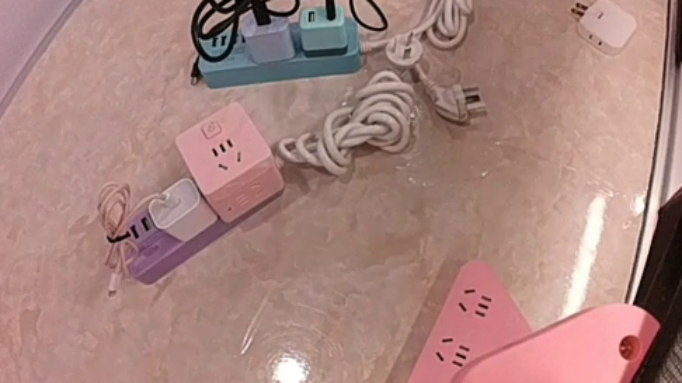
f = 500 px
Does the pink socket block at column 223, row 149 measure less than 2.5 cm in width? Answer in JSON.
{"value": false}

To reach the pink triangular power strip at column 480, row 320, which vertical direction in the picture must the pink socket block at column 223, row 149 travel? Answer in JSON.
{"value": "down"}

Should the pink triangular power strip at column 480, row 320 be slid right or left to be centred horizontally, assuming the camera doesn't move? Answer in JSON.
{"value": "left"}

Is the pink triangular power strip at column 480, row 320 sitting left or right of the pink socket block at column 223, row 149 in the photo? Answer in JSON.
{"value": "right"}

